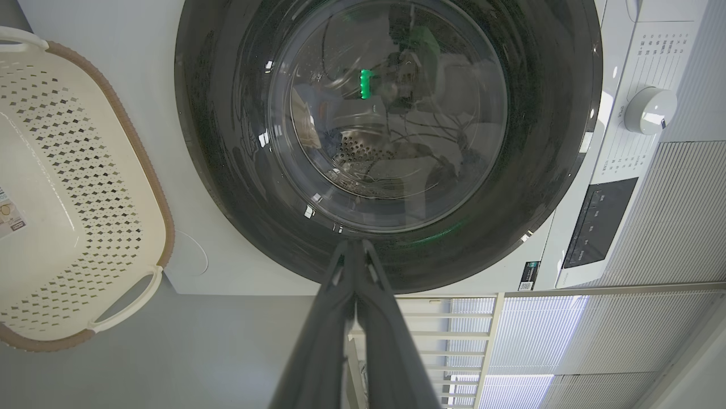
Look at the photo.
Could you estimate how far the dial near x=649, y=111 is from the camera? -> 0.287m, roughly.
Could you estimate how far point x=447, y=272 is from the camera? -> 0.379m, roughly.
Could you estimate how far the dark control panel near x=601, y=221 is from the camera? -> 0.377m, roughly.
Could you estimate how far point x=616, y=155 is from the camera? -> 0.329m, roughly.
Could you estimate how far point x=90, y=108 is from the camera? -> 0.320m, roughly.
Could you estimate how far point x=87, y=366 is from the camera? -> 0.381m, roughly.
